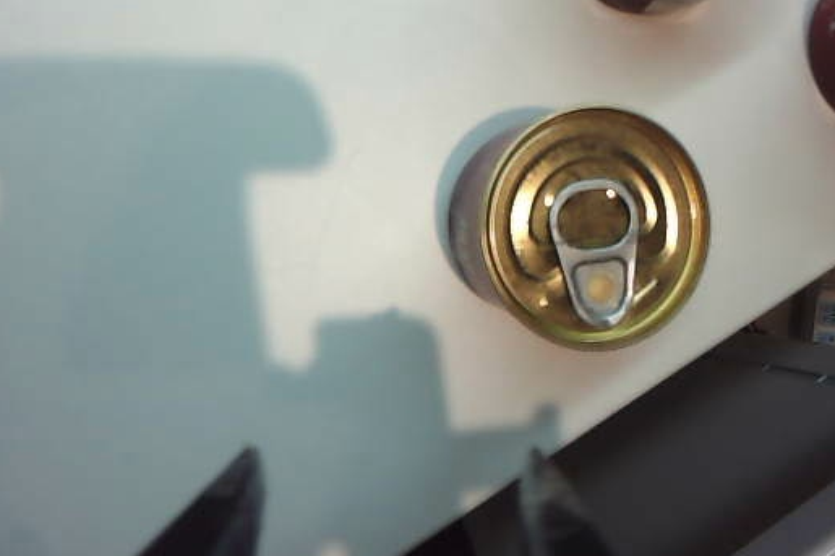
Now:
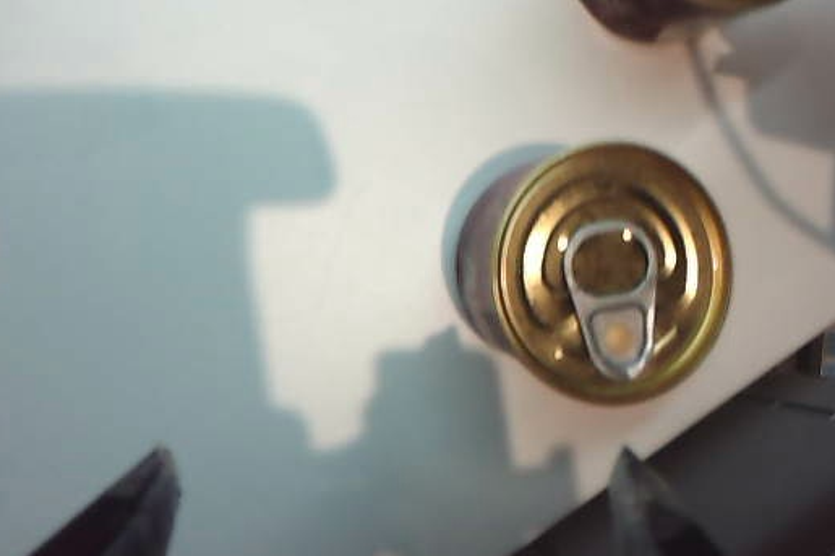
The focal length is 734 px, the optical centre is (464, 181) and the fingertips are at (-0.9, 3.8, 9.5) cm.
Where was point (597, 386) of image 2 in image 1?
[579, 332]
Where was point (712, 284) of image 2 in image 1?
[691, 240]
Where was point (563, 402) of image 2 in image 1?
[547, 348]
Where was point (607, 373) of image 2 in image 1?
[589, 321]
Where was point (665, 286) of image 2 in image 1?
[646, 240]
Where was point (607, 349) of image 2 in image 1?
[589, 298]
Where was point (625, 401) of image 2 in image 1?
[605, 347]
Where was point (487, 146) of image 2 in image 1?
[480, 110]
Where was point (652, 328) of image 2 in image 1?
[633, 279]
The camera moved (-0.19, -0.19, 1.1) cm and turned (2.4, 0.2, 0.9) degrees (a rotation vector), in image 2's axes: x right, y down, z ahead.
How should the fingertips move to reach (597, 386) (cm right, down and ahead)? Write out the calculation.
Match in image 1: (579, 332)
Lens distortion: small
Corrected for the turn = (579, 332) rotated by (-2.4, -0.2, -0.9) degrees = (580, 362)
Parallax in y = 362 − 386 = -24 px
Pixels from centre = 362 − 181 = 181 px
Depth = (focal length × move down − pixels from centre × move ahead) / parallax = (734 × (-0.19) − 181 × 1.1) / (-24) = (-139.46 − 199.1) / (-24) = -338.56 / (-24) = 14.1 cm
Right of the camera = (x − centre x) × depth / focal length = (597 − 464) × 14.1 / 734 = 2.6 cm
Down from the camera = (y − centre y) × depth / focal length = (386 − 181) × 14.1 / 734 = 3.9 cm
Offset = (right, down, depth) − fingertips = (2.6, 3.9, 14.1) − (-0.9, 3.8, 9.5) = (3.5, 0.1, 4.6) cm
Between the fingers? no
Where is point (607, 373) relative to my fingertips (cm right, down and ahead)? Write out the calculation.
Match in image 1: (589, 321)
Lens distortion: small
Corrected for the turn = (589, 321) rotated by (-2.4, -0.2, -0.9) degrees = (590, 351)
Parallax in y = 351 − 373 = -22 px
Pixels from centre = 351 − 181 = 170 px
Depth = (focal length × move down − pixels from centre × move ahead) / parallax = (734 × (-0.19) − 170 × 1.1) / (-22) = (-139.46 − 187) / (-22) = -326.46 / (-22) = 14.8 cm
Right of the camera = (x − centre x) × depth / focal length = (607 − 464) × 14.8 / 734 = 2.9 cm
Down from the camera = (y − centre y) × depth / focal length = (373 − 181) × 14.8 / 734 = 3.9 cm
Offset = (right, down, depth) − fingertips = (2.9, 3.9, 14.8) − (-0.9, 3.8, 9.5) = (3.8, 0.1, 5.3) cm
Between the fingers? no
